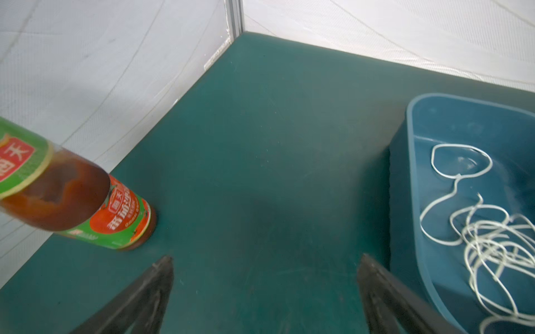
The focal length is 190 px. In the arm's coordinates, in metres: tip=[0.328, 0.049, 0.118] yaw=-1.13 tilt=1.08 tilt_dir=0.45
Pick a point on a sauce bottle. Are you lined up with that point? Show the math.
Sauce bottle: pixel (58, 191)
Where the gripper would land if lowered vertically: (266, 284)
Error right in the picture ≈ -0.137 m
Error up in the picture ≈ 0.042 m
Picture right, in the arm's axes = (cos(yaw), sin(yaw)) = (cos(-1.13), sin(-1.13)) = (0.427, -0.904)
Picture up, in the arm's axes = (-sin(yaw), cos(yaw)) = (0.904, 0.427)
Move = error right × picture right + error up × picture up = -0.137 × (0.427, -0.904) + 0.042 × (0.904, 0.427) = (-0.021, 0.142) m
Goal = tip + move = (0.328, 0.049) + (-0.021, 0.142) = (0.307, 0.191) m
Length of the move = √((-0.021)² + 0.142²) = 0.144 m
Lined up (within 0.02 m)? 0.144 ≥ 0.02, so no
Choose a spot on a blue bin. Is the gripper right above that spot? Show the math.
Blue bin: pixel (443, 117)
Where the gripper would land if lowered vertically: (266, 284)
Error right in the picture ≈ 0.229 m
Error up in the picture ≈ 0.167 m
Picture right, in the arm's axes = (cos(yaw), sin(yaw)) = (cos(-1.13), sin(-1.13)) = (0.427, -0.904)
Picture up, in the arm's axes = (-sin(yaw), cos(yaw)) = (0.904, 0.427)
Move = error right × picture right + error up × picture up = 0.229 × (0.427, -0.904) + 0.167 × (0.904, 0.427) = (0.249, -0.136) m
Goal = tip + move = (0.328, 0.049) + (0.249, -0.136) = (0.577, -0.087) m
Length of the move = √(0.249² + (-0.136)²) = 0.284 m
Lined up (within 0.02 m)? 0.284 ≥ 0.02, so no
